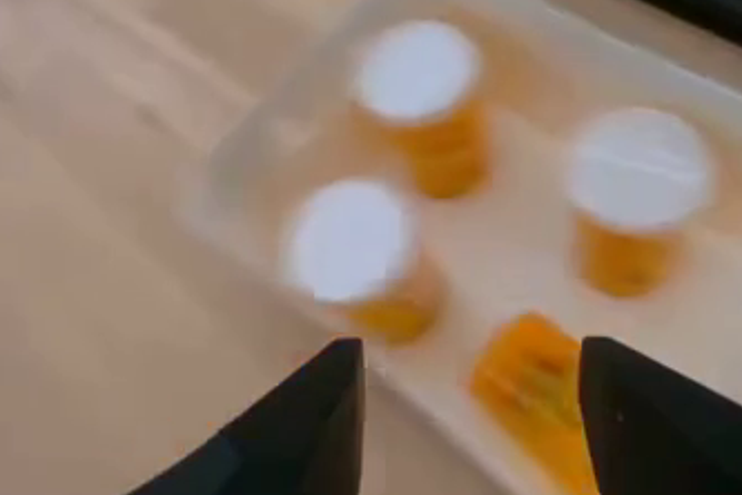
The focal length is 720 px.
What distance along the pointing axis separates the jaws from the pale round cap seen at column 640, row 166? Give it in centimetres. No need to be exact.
12 cm along the approach axis.
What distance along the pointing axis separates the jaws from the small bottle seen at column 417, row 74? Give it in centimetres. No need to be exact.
18 cm along the approach axis.
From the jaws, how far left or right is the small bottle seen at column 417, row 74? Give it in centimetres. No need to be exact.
Roughly 1 cm left.
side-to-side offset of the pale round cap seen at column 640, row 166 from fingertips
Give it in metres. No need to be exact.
0.06 m right, approximately.
